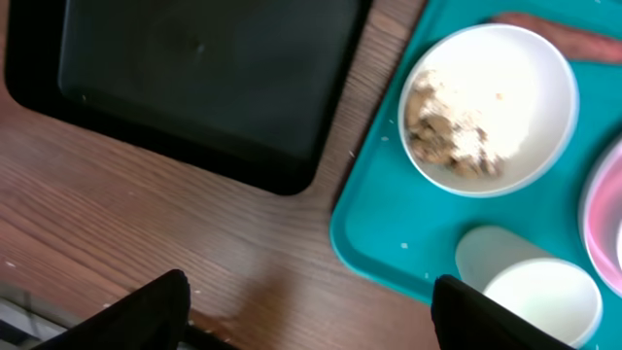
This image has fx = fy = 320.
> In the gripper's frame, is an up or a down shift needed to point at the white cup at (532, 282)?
down
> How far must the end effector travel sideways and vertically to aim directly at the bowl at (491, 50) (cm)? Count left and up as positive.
(-13.1, 5.4)
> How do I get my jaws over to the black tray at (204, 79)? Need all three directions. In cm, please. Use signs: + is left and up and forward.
(9.6, 2.6, 22.1)
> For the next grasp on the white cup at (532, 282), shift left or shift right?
right
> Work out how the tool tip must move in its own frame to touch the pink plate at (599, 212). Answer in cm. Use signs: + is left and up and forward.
(-23.7, -6.8, 14.8)
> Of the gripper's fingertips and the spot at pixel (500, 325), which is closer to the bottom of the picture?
the spot at pixel (500, 325)
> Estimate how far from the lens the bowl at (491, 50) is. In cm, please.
22.7
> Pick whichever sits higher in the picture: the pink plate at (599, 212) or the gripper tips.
the pink plate at (599, 212)
